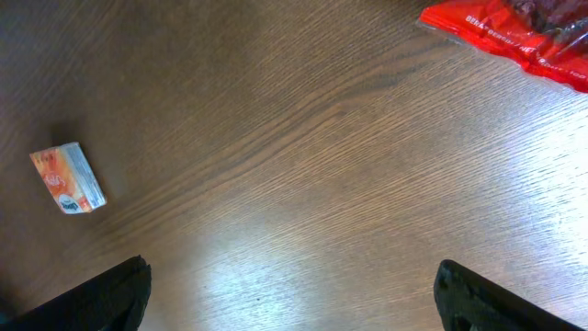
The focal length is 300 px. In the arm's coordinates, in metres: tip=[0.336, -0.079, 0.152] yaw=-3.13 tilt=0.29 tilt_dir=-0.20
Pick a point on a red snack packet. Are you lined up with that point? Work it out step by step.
Red snack packet: at (531, 31)
Where the gripper would land: (348, 138)
Gap right in the picture ≈ 0.083 m
Gap up in the picture ≈ 0.075 m
Picture right, in the arm's axes = (cos(yaw), sin(yaw)) = (cos(-3.13), sin(-3.13)) = (-1.000, -0.012)
Picture up, in the arm's axes = (-sin(yaw), cos(yaw)) = (0.012, -1.000)
Move = gap right × picture right + gap up × picture up = 0.083 × (-1.000, -0.012) + 0.075 × (0.012, -1.000) = (-0.082, -0.076) m
Target = tip + move = (0.336, -0.079) + (-0.082, -0.076) = (0.254, -0.155) m
Length of the move = √((-0.082)² + (-0.076)²) = 0.112 m
Lined up (within 0.02 m)? 0.112 ≥ 0.02, so no
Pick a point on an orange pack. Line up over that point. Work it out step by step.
Orange pack: at (60, 161)
Where the gripper would land: (348, 138)
Gap right in the picture ≈ -0.287 m
Gap up in the picture ≈ -0.040 m
Picture right, in the arm's axes = (cos(yaw), sin(yaw)) = (cos(-3.13), sin(-3.13)) = (-1.000, -0.012)
Picture up, in the arm's axes = (-sin(yaw), cos(yaw)) = (0.012, -1.000)
Move = gap right × picture right + gap up × picture up = -0.287 × (-1.000, -0.012) + (-0.040) × (0.012, -1.000) = (0.287, 0.043) m
Target = tip + move = (0.336, -0.079) + (0.287, 0.043) = (0.623, -0.036) m
Length of the move = √(0.287² + 0.043²) = 0.290 m
Lined up already (within 0.02 m)? 0.290 ≥ 0.02, so no
